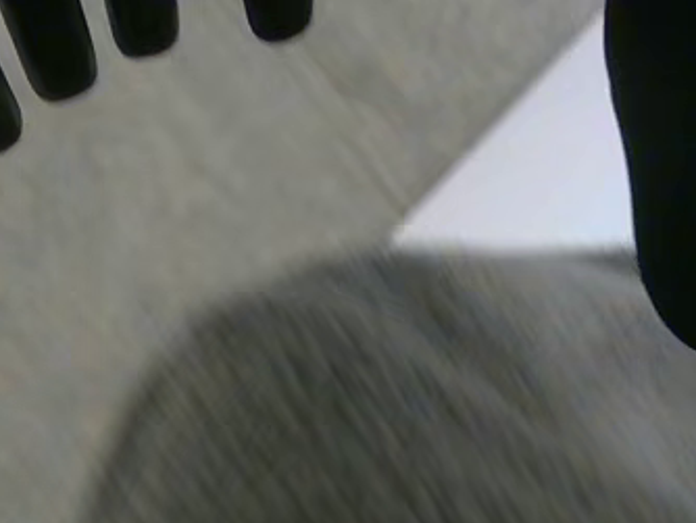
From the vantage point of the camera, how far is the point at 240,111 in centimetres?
59.4

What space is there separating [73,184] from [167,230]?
73 millimetres

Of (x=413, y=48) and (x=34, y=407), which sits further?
(x=413, y=48)

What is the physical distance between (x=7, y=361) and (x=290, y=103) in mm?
274

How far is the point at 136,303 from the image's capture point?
566 mm

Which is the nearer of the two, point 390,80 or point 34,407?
point 34,407

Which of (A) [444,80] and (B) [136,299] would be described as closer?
(B) [136,299]

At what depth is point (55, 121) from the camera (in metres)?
0.53

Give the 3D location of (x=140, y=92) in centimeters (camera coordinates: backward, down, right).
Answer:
(-55.8, -11.7, -14.4)

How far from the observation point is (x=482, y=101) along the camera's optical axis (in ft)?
2.27

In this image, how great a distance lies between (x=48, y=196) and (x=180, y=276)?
0.351 ft

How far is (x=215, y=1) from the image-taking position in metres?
0.58

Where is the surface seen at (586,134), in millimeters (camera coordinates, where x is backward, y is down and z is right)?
(-566, -86, 159)

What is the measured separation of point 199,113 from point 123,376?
19.4cm

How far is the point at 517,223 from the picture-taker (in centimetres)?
53.1

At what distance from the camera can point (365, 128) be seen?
643 millimetres

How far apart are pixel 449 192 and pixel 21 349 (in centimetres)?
33.7

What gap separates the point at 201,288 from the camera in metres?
0.59

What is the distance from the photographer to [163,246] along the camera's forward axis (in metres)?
0.57

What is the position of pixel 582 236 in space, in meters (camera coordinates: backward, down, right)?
(-0.469, -0.014, 0.130)

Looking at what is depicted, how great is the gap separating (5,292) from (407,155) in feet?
1.06
